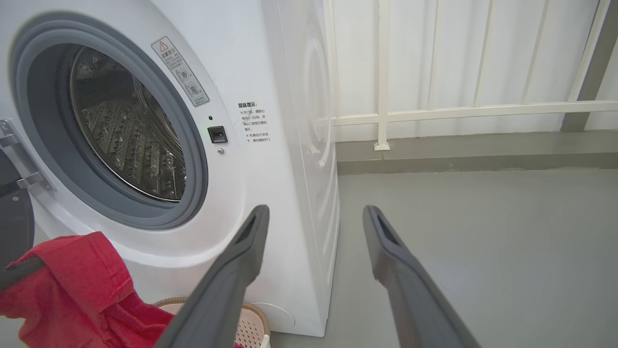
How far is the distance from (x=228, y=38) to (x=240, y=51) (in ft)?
0.055

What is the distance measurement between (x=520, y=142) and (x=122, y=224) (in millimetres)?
1549

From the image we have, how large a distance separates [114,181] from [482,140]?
147.9 cm

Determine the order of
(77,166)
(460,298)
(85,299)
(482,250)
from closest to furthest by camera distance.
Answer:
(85,299)
(77,166)
(460,298)
(482,250)

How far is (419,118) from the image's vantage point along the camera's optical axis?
3.752 ft

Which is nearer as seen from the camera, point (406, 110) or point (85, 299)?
point (85, 299)

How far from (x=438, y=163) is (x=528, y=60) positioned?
0.589 metres

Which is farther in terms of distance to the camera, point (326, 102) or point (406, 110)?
point (406, 110)

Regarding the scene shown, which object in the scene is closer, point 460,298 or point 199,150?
point 199,150

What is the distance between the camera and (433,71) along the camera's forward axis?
1065 mm

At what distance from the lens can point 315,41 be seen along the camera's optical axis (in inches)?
17.68

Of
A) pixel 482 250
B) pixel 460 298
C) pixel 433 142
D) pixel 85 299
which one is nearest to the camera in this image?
pixel 85 299

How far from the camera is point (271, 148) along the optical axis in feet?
0.966

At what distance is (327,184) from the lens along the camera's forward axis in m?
0.587

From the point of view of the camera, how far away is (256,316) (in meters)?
0.466

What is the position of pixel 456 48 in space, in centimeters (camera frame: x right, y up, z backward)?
(67.3, 65.9, -104.0)

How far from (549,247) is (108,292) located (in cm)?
101.0

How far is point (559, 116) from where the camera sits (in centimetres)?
111.7

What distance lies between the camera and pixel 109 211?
455 millimetres

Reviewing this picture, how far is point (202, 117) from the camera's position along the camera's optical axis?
0.314 m

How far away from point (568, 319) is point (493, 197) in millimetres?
497

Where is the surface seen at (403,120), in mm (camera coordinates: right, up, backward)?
(474, 363, -1158)

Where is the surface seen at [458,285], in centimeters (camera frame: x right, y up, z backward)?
(39.4, -23.9, -60.6)
